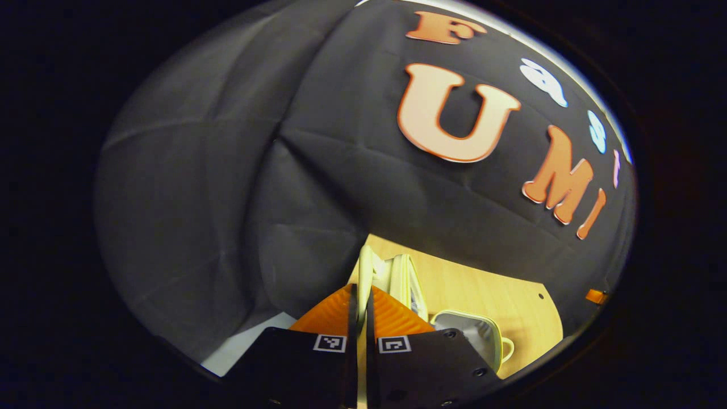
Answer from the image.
Prompt: Report the depth value at the spot at pixel x=507, y=238.
1) 1.54 m
2) 0.29 m
3) 0.51 m
4) 0.89 m
Response: 3

Prompt: Say the depth of the spot at pixel x=442, y=308.
1) 0.45 m
2) 0.25 m
3) 0.14 m
Response: 1

Prompt: What's the straight distance from the spot at pixel x=278, y=111 over to the spot at pixel x=514, y=213?
1) 0.18 m
2) 0.40 m
3) 1.89 m
4) 0.86 m
Response: 4

Prompt: Quick check: how far is the spot at pixel x=507, y=238 from the spot at pixel x=400, y=242?
1) 0.83 m
2) 0.43 m
3) 0.22 m
Response: 2

Prompt: I'm checking: the spot at pixel x=514, y=213 further than 0.3 m from the camera?
1) Yes
2) No
Response: 1

